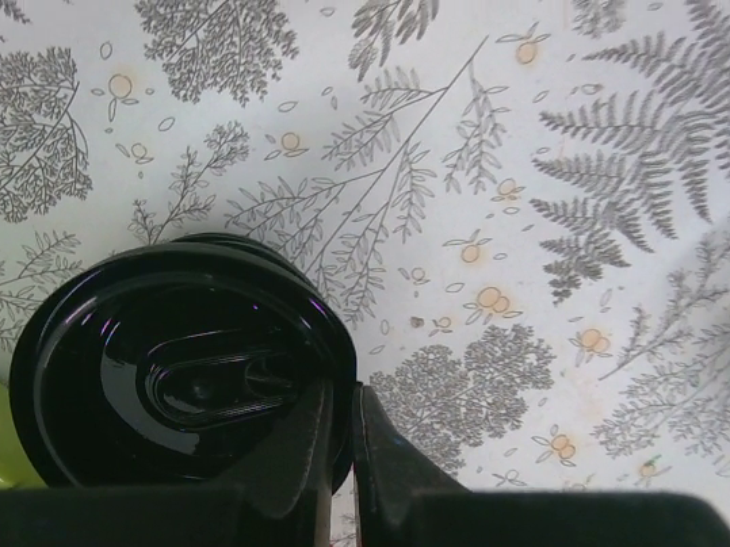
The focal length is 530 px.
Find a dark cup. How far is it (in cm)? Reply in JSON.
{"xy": [167, 358], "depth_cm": 15.5}
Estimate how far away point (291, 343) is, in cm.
14.7
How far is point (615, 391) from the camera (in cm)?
28.2
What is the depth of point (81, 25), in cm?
20.8
